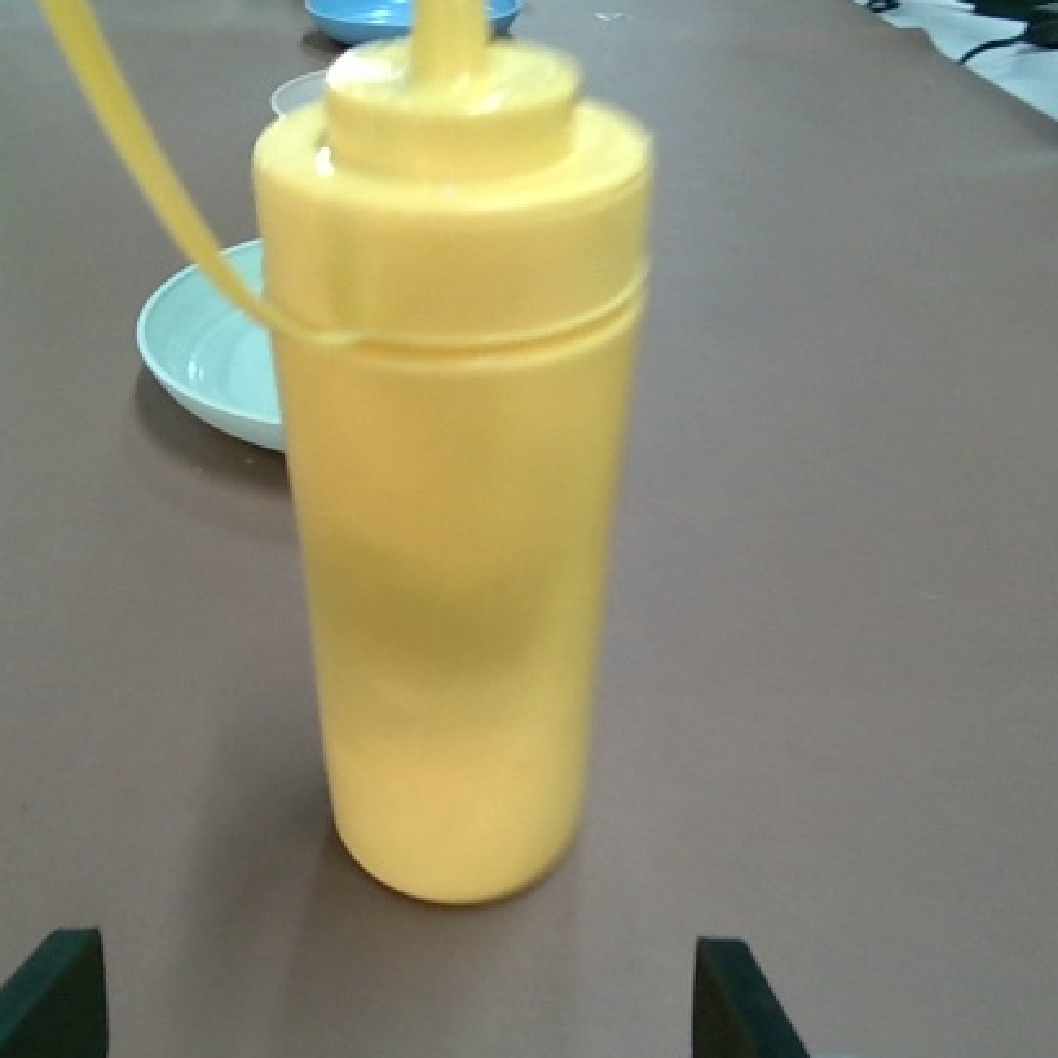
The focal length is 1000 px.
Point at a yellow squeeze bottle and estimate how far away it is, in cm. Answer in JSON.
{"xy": [453, 205], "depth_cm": 13.1}
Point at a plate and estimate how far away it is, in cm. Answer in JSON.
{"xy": [205, 353], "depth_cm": 42.3}
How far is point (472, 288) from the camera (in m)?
0.136
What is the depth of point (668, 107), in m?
0.756
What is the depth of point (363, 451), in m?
0.156
